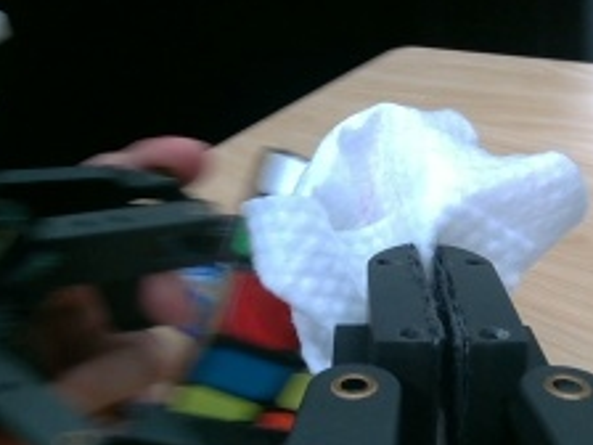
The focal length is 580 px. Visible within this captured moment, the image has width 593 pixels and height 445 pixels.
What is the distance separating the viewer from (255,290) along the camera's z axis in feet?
0.47

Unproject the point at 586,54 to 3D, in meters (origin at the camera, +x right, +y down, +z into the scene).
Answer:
(0.708, -0.414, 1.349)

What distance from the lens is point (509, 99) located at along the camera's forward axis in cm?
50.5

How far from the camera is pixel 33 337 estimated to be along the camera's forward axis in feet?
0.60

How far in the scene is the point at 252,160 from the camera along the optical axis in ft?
1.80

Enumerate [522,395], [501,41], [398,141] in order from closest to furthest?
[522,395] → [398,141] → [501,41]

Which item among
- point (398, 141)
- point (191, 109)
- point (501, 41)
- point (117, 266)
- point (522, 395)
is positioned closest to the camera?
point (522, 395)

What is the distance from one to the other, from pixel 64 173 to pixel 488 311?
15.0cm

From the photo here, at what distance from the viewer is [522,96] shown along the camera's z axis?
50.1cm

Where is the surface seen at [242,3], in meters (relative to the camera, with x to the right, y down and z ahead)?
(-0.094, -0.395, 1.094)

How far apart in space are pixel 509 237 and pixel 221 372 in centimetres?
7.2

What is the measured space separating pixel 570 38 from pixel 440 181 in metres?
1.44

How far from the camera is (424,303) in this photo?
82 mm

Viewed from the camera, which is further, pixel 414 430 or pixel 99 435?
pixel 99 435

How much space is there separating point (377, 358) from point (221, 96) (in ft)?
3.48

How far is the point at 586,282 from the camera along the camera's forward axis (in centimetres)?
29.3

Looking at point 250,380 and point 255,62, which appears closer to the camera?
point 250,380

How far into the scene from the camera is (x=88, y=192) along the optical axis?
18.6cm

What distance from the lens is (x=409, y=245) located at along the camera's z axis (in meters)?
0.10

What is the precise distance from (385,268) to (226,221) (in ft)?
0.30

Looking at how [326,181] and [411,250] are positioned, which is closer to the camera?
[411,250]

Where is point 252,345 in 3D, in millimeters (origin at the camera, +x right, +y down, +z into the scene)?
(-10, 29, 138)

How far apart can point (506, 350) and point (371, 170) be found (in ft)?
0.20
